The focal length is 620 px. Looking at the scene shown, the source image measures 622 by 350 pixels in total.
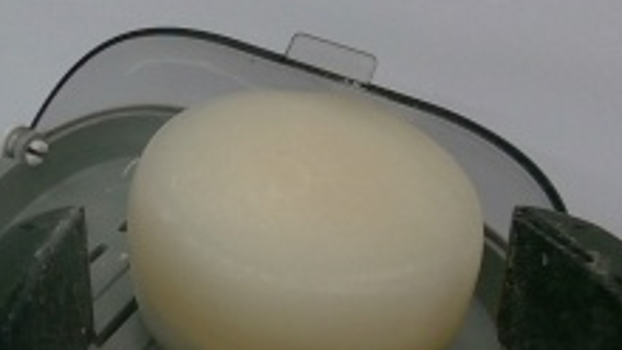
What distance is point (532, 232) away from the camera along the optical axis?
0.09 m

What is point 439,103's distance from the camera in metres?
0.20

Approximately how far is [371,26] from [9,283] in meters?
0.17

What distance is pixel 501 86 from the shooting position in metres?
0.20

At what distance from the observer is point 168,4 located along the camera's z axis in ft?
0.74

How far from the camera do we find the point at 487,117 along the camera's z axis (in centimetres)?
19.2

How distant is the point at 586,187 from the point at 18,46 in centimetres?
19.7

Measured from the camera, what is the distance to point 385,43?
209 millimetres

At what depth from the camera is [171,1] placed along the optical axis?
8.93 inches

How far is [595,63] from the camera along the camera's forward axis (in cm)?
19.8

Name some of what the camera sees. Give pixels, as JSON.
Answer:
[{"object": "grey plastic soap dish", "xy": [1, 207]}]

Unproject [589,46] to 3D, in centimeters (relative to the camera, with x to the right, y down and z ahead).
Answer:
(8.5, -3.9, 20.2)

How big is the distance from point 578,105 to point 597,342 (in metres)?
0.13

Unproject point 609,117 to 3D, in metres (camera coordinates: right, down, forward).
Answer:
(0.086, -0.016, 0.188)
